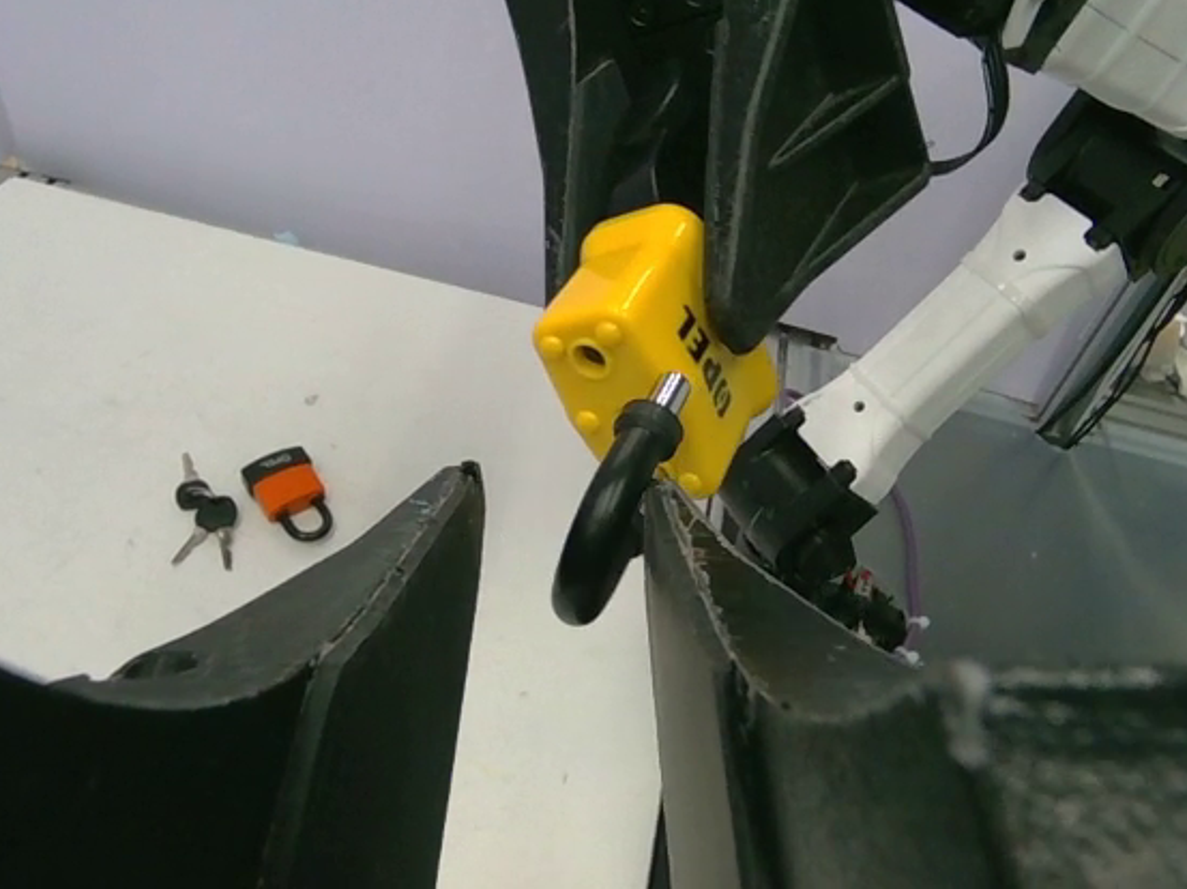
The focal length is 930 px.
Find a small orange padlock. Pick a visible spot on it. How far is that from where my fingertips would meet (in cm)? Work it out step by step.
Where the fingertips would meet: pixel (557, 491), depth ≈ 14.9 cm
Small orange padlock: pixel (282, 479), depth ≈ 63.5 cm
Forward = object depth - fingertip depth = 63.5 - 14.9 = 48.6 cm
Right of the fingertips ≈ -20.5 cm
Down from the fingertips ≈ 4.8 cm
Total distance = √(forward² + right² + down²) = √(48.6² + (-20.5)² + 4.8²) = 53.0 cm
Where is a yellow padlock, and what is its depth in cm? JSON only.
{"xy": [623, 331], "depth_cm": 15.7}
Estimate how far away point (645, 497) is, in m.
0.13
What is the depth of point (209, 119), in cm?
85.4
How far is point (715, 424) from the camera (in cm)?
17.2
